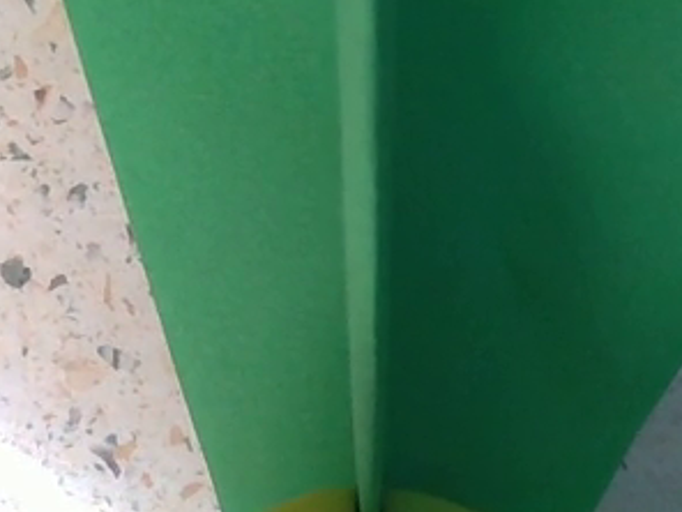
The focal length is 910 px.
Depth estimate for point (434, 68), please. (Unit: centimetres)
About 9.7 cm.
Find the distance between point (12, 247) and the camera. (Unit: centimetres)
About 10.7 cm.
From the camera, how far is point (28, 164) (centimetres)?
About 10.6 cm.
